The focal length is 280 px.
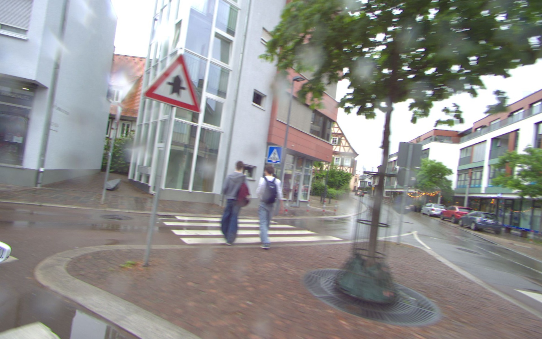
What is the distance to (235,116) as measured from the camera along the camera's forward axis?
1303 centimetres

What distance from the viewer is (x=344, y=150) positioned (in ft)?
139

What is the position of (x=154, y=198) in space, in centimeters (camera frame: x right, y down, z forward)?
(-497, 87, 1174)

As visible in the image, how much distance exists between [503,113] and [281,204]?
404 cm

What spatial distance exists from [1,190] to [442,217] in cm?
3173

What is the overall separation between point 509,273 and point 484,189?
28644 mm

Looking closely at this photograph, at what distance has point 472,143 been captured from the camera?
34.5m

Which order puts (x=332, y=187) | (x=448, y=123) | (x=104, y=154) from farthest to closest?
(x=332, y=187), (x=104, y=154), (x=448, y=123)

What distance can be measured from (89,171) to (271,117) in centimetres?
1067

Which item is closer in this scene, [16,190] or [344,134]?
[16,190]

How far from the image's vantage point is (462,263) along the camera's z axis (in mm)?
7261

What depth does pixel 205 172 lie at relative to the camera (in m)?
14.7

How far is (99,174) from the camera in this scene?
1752 cm

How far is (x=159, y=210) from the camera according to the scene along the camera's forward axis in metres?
9.59

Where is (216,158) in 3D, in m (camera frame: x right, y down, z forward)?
(-2.80, -0.89, 13.89)

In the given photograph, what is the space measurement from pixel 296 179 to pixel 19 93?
13.9 m

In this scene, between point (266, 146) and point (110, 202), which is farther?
point (266, 146)

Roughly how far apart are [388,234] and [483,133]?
37.0 meters

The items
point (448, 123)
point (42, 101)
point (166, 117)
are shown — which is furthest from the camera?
point (166, 117)

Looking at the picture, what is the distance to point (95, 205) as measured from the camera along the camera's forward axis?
8.56m

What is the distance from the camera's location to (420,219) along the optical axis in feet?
78.3

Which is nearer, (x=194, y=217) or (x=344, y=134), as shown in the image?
(x=194, y=217)

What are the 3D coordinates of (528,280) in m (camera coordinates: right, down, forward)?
(6.16, 2.39, 6.70)
